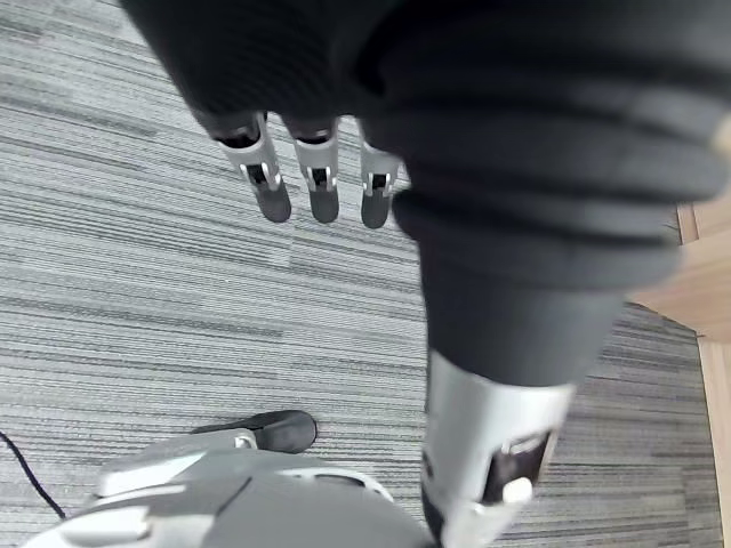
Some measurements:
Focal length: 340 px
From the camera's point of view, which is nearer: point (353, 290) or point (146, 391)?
It looks like point (146, 391) is nearer.
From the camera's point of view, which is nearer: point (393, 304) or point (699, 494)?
It looks like point (393, 304) is nearer.
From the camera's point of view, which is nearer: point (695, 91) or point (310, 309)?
It looks like point (695, 91) is nearer.
